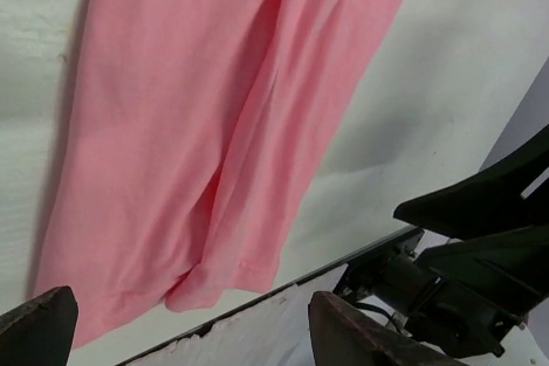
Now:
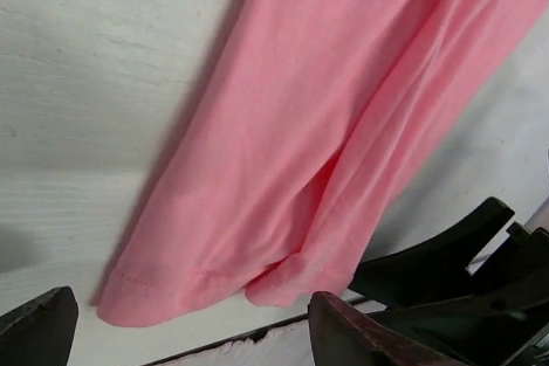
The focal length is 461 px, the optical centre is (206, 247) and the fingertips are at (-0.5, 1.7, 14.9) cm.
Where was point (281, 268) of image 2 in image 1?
[189, 278]
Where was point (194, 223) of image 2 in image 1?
[94, 257]
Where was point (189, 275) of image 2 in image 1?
[103, 299]
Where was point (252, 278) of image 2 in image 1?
[167, 290]
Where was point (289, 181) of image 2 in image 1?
[179, 203]
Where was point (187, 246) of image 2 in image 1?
[94, 276]
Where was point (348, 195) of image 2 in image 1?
[232, 209]
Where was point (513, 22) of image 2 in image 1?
[369, 20]
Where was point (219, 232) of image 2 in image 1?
[123, 257]
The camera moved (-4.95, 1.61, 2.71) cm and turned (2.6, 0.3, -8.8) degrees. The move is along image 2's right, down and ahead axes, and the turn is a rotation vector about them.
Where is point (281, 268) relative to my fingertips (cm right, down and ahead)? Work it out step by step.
Match in image 1: (189, 278)
Lens distortion: small
Corrected for the turn = (189, 278) rotated by (-2.6, -0.3, 8.8) degrees = (180, 296)
Shift in x = 180 - 281 = -101 px
Pixels from centre = 180 - 206 = -26 px
Depth = (focal length · move right - pixels from centre · move ahead) / shift = (461 · (-4.95) - (-26) · 2.71) / (-101) = (-2281.95 - (-70.46)) / (-101) = -2211.49 / (-101) = 21.9 cm
Right of the camera = (x - centre x) · depth / focal length = (281 - 206) · 21.9 / 461 = 3.6 cm
Down from the camera = (y - centre y) · depth / focal length = (268 - 247) · 21.9 / 461 = 1.0 cm
Offset = (right, down, depth) - fingertips = (3.6, 1.0, 21.9) - (-0.5, 1.7, 14.9) = (4.1, -0.7, 7.0) cm
Between the fingers? no
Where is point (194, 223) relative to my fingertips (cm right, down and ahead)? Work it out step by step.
Match in image 1: (94, 257)
Lens distortion: small
Corrected for the turn = (94, 257) rotated by (-2.6, -0.3, 8.8) degrees = (89, 260)
Shift in x = 89 - 194 = -105 px
Pixels from centre = 89 - 206 = -117 px
Depth = (focal length · move right - pixels from centre · move ahead) / shift = (461 · (-4.95) - (-117) · 2.71) / (-105) = (-2281.95 - (-317.07)) / (-105) = -1964.88 / (-105) = 18.7 cm
Right of the camera = (x - centre x) · depth / focal length = (194 - 206) · 18.7 / 461 = -0.5 cm
Down from the camera = (y - centre y) · depth / focal length = (223 - 247) · 18.7 / 461 = -1.0 cm
Offset = (right, down, depth) - fingertips = (-0.5, -1.0, 18.7) - (-0.5, 1.7, 14.9) = (0.0, -2.7, 3.8) cm
Between the fingers? no
